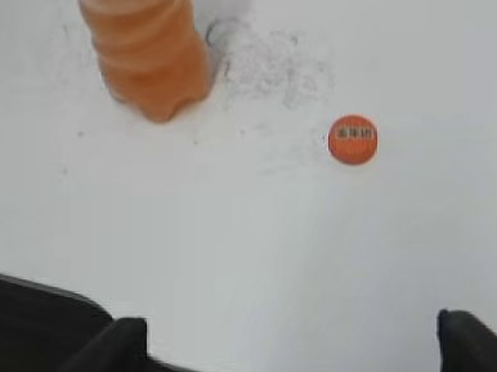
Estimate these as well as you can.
Operator: From the tips of the fingers, how far is it to the cap at (354, 140)?
Robot: Approximately 25.8 cm.
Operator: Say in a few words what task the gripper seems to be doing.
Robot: picking up a bottle cap
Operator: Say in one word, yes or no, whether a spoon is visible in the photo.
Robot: No
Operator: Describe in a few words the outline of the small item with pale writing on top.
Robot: round, like a disc
